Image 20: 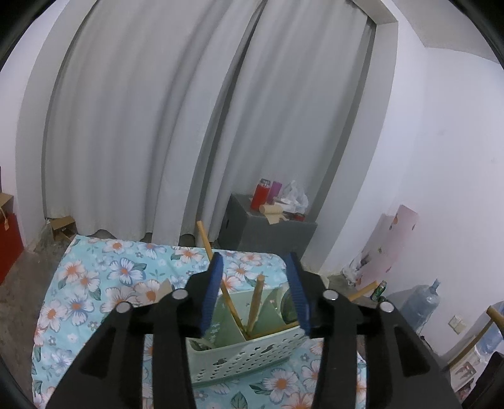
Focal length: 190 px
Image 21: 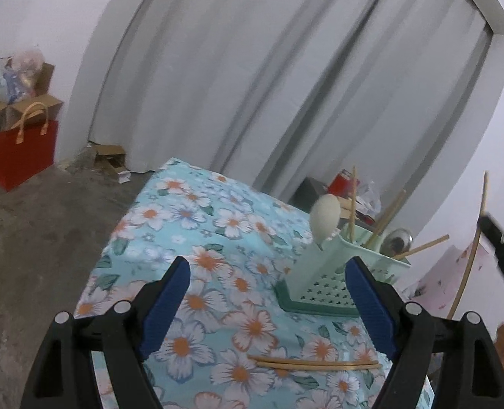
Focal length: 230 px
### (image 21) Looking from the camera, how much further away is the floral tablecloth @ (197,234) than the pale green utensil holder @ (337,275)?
4.6 cm

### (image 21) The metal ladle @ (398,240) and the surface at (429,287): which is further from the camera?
the surface at (429,287)

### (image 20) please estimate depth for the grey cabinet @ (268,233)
115.1 cm

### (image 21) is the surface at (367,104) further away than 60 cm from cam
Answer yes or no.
yes

